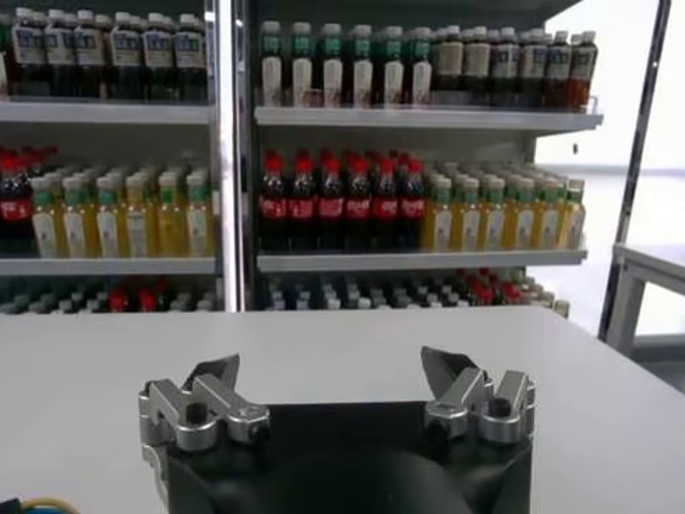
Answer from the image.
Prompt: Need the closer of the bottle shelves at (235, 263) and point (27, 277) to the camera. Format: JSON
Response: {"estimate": "bottle shelves at (235, 263)"}

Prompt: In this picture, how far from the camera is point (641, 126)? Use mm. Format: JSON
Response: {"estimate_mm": 1116}

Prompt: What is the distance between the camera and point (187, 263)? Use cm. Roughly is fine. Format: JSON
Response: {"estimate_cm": 111}

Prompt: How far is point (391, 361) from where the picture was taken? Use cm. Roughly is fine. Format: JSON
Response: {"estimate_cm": 52}

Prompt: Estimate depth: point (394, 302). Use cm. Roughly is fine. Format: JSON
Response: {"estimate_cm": 131}

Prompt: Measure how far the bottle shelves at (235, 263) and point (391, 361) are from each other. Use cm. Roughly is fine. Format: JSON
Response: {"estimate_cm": 60}

